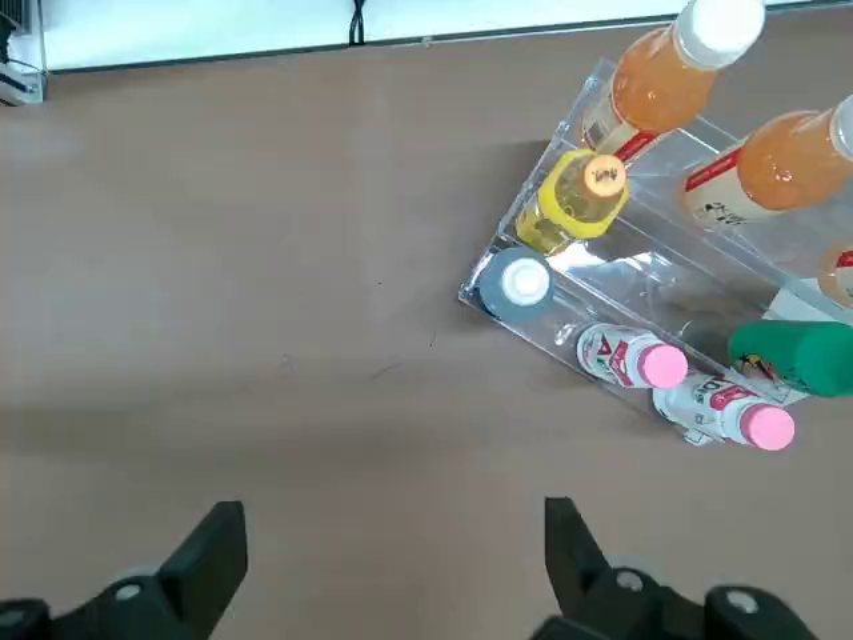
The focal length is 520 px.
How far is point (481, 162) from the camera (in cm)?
65.0
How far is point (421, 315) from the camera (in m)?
0.658
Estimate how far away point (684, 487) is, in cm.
65.2
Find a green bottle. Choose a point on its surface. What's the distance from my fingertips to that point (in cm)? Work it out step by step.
Where the fingertips would meet: pixel (399, 503), depth ≈ 15.6 cm
Green bottle: pixel (809, 354), depth ≈ 43.2 cm
Ahead = object depth − fingertip depth = 43.2 − 15.6 = 27.6 cm
Right of the fingertips ≈ 33.0 cm
Down from the fingertips ≈ -2.8 cm
Distance = √(ahead² + right² + down²) = √(27.6² + 33.0² + (-2.8)²) = 43.1 cm
